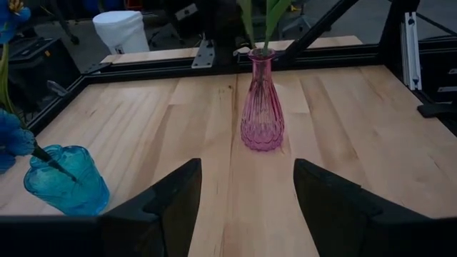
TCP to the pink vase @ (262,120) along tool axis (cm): 21.2
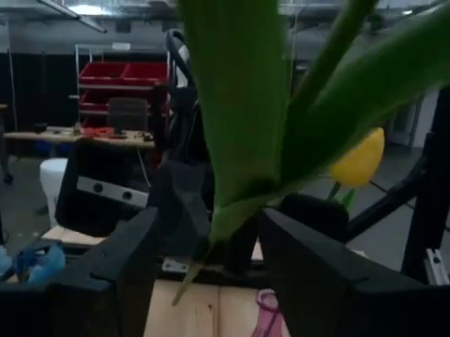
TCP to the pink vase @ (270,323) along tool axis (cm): 12.8
